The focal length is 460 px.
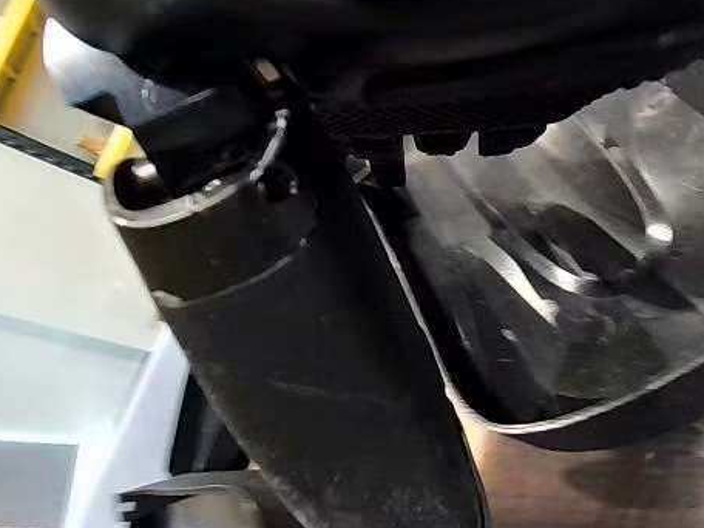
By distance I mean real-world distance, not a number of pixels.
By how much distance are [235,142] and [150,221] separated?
0.015 meters

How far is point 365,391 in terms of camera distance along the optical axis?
0.239ft

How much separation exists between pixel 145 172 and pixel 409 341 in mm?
46

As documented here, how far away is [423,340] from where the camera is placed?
0.272ft

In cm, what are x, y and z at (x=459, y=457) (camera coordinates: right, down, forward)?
(1.9, 3.5, 8.3)

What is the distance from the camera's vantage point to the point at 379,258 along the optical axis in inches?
2.90

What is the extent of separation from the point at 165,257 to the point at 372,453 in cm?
4.5

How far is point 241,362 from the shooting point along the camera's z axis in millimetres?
70

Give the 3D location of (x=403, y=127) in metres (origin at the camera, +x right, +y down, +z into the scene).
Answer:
(0.008, -0.022, 0.073)

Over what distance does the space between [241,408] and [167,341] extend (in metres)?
0.368

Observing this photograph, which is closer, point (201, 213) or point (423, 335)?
point (201, 213)

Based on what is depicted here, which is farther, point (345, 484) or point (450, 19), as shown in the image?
point (345, 484)

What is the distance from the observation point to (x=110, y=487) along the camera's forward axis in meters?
0.403

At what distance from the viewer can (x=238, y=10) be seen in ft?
0.165

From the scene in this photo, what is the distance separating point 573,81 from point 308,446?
0.067 m

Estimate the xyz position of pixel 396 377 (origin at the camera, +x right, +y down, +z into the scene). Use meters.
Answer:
(0.007, 0.018, 0.074)

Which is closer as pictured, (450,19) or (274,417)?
(450,19)

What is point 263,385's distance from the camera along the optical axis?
2.83 inches

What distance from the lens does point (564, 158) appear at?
0.645 feet

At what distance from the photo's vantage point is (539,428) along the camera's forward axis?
0.150 m
